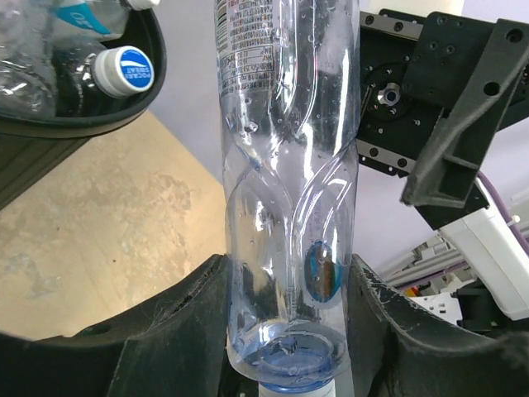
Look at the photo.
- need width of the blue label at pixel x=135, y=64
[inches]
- Best guess: 0.8 in.
